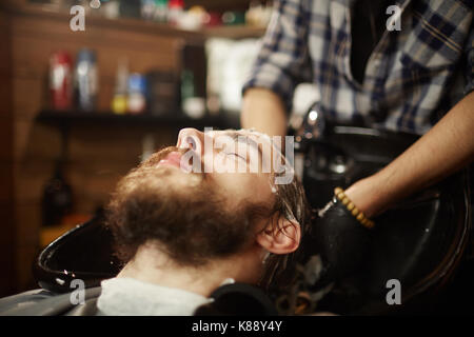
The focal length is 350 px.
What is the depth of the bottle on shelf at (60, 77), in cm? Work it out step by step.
Opposite edges: (60, 51), (60, 109)
Real span ≈ 36.4 cm
Span in the image = 109 − 51 = 58 px
Depth = focal length × real span / span in the image = 350 × 36.4 / 58 = 219.7 cm
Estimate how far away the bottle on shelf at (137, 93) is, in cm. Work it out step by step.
Opposite edges: (137, 72), (137, 113)
Real span ≈ 28.1 cm
Span in the image = 113 − 72 = 41 px
Depth = focal length × real span / span in the image = 350 × 28.1 / 41 = 239.9 cm
